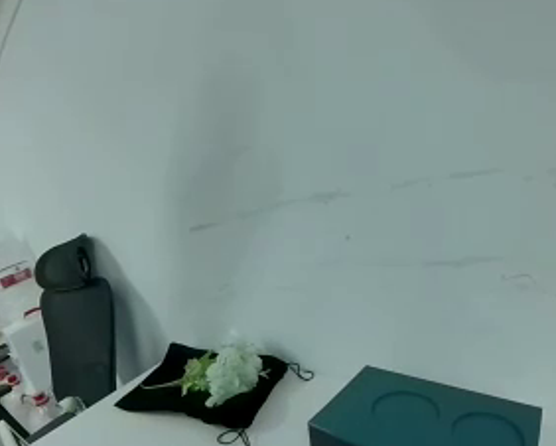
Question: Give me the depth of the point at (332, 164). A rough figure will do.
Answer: About 0.46 m from the camera.

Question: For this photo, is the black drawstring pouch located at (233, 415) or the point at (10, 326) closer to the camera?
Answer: I'd say the black drawstring pouch located at (233, 415).

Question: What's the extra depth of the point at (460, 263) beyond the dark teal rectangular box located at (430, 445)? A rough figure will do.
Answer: 0.15 m behind.

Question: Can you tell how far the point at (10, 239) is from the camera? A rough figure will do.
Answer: Approximately 1.24 m.

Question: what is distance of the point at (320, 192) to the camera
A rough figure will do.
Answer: It's 0.48 m away.

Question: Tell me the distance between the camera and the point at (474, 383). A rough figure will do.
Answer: Depth: 0.38 m.

